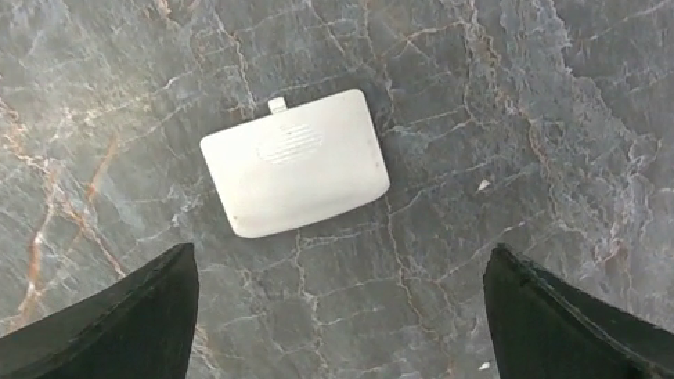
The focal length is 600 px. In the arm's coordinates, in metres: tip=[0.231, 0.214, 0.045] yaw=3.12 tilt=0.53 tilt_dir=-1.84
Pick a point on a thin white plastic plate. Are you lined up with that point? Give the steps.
Thin white plastic plate: at (295, 163)
Going straight down, the gripper lands at: (326, 205)
Error right in the picture ≈ -0.009 m
Error up in the picture ≈ 0.014 m
Picture right, in the arm's axes = (cos(yaw), sin(yaw)) = (cos(3.12), sin(3.12)) = (-1.000, 0.022)
Picture up, in the arm's axes = (-sin(yaw), cos(yaw)) = (-0.022, -1.000)
Move = error right · picture right + error up · picture up = -0.009 · (-1.000, 0.022) + 0.014 · (-0.022, -1.000) = (0.009, -0.014) m
Target = tip + move = (0.231, 0.214) + (0.009, -0.014) = (0.240, 0.200) m
Distance to move = √(0.009² + (-0.014)²) = 0.017 m
Lined up (within 0.02 m)? 0.017 < 0.02, so yes
